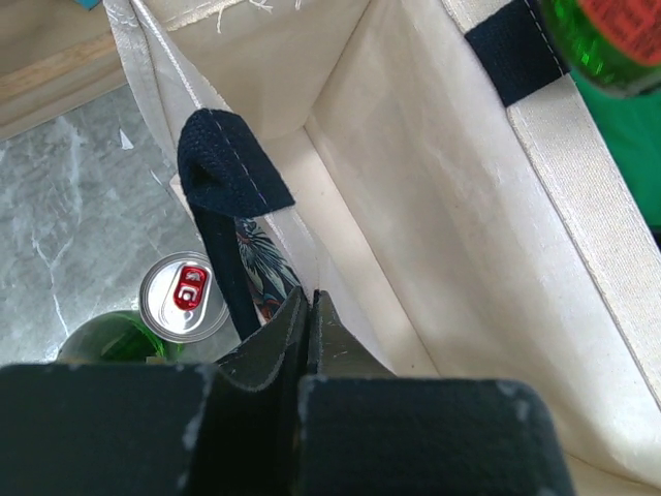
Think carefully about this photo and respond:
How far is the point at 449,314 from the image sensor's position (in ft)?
1.066

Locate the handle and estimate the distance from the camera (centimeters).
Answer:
(219, 166), 12.4 centimeters

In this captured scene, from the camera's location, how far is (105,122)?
0.355 meters

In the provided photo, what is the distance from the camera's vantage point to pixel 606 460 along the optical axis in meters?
0.226

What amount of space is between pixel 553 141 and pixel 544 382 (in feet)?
0.505

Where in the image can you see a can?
(184, 296)

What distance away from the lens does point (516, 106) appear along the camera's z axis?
178 mm

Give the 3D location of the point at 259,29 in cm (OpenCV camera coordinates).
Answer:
(-3.1, -9.9, 17.9)

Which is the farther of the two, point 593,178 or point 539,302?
point 539,302

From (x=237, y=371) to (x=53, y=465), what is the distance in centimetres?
4.6

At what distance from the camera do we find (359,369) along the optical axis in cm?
7.7

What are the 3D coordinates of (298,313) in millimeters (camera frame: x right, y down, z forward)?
(-9, 18, 115)

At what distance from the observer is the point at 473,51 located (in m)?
0.183

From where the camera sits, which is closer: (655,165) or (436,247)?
(436,247)

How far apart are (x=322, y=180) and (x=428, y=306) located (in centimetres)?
15.4

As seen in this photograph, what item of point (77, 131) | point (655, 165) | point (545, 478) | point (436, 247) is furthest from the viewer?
point (655, 165)

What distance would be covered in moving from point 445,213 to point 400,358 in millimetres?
187

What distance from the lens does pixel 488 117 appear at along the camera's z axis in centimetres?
19.3

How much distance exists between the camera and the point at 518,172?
191 millimetres
